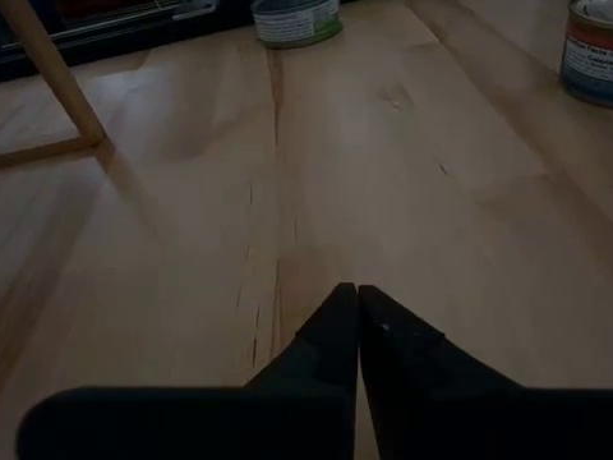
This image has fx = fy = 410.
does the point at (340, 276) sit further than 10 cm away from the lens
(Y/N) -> Y
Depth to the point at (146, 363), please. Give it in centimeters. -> around 15.7 cm
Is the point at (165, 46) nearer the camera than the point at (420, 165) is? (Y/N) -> N
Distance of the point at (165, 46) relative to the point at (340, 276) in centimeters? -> around 40.3 cm
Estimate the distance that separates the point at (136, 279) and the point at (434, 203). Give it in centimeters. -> around 14.2 cm
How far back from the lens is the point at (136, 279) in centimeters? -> around 19.4 cm
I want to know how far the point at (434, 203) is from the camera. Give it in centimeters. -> around 18.9 cm
